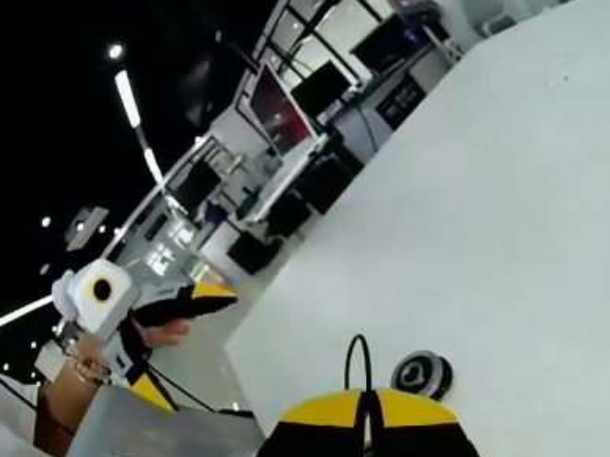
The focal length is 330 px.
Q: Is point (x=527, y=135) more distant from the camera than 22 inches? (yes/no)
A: No
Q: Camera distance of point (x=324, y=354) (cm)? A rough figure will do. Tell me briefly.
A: From where the picture was taken, point (x=324, y=354) is about 34 centimeters away.
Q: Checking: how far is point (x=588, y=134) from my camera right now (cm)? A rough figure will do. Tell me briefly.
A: Point (x=588, y=134) has a depth from the camera of 23 centimeters.
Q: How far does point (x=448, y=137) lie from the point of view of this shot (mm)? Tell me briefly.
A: The estimated depth of point (x=448, y=137) from the camera is 502 millimeters.
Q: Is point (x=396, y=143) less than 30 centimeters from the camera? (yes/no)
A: No
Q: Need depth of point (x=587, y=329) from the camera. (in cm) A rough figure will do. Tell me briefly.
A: The range from the camera to point (x=587, y=329) is 13 centimeters.
